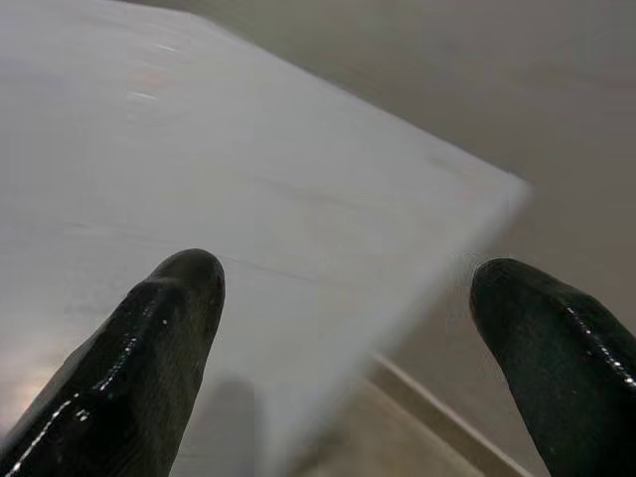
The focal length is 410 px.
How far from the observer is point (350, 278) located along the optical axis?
0.698 ft

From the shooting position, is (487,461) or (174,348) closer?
(174,348)

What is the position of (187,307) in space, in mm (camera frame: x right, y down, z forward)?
(-26, 13, 77)

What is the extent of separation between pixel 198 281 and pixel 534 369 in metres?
0.07

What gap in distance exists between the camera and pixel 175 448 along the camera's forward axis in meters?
0.08

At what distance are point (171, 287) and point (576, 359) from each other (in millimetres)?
72

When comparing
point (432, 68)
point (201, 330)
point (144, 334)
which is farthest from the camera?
point (432, 68)

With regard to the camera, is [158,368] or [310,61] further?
[310,61]

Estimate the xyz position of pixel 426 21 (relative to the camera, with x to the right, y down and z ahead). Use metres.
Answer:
(0.212, -0.444, 0.810)

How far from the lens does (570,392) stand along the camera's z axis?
69mm

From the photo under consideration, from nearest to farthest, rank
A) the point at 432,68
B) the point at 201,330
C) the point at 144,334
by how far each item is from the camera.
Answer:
the point at 144,334 < the point at 201,330 < the point at 432,68

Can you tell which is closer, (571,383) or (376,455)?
(571,383)

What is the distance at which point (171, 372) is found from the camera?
2.77 inches

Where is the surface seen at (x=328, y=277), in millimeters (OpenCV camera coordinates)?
(3, 19, 208)

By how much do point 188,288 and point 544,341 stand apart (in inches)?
2.70

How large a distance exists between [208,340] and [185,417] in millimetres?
17

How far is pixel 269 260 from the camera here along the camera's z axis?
20.3 centimetres

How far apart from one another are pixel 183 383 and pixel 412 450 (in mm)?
958

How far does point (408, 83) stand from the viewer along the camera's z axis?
2.745ft

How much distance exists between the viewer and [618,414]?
0.06m

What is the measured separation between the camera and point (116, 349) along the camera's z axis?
0.202ft

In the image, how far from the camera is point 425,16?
808 millimetres
